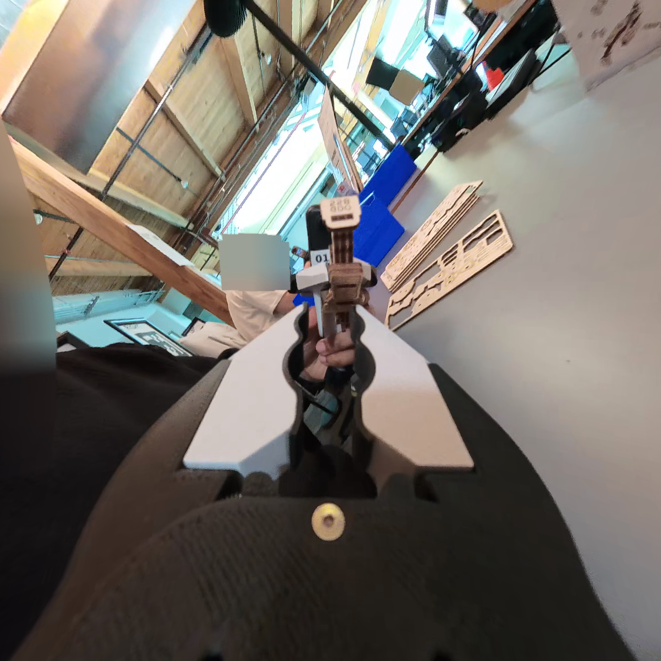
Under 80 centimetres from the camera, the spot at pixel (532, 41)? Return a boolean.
false

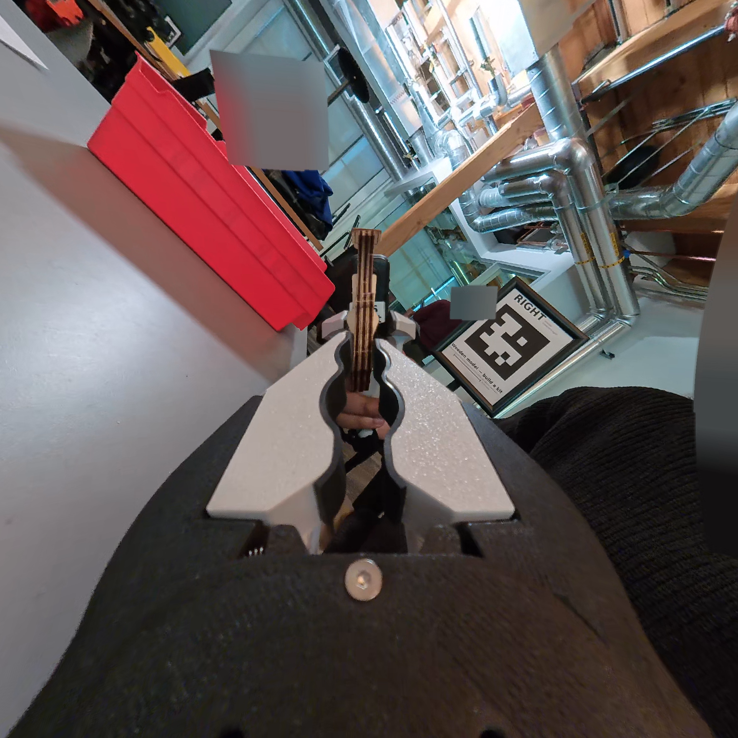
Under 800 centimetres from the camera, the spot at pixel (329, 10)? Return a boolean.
true

